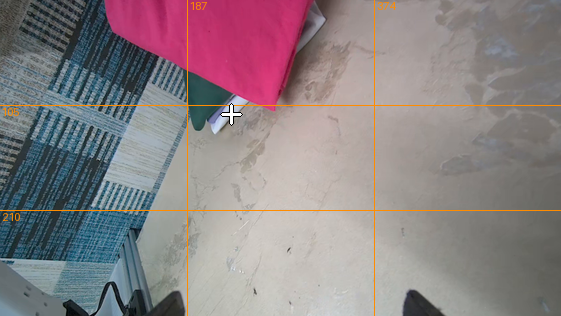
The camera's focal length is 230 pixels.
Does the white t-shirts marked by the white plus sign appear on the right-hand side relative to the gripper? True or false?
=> False.
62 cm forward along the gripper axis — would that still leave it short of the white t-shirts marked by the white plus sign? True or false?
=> False.
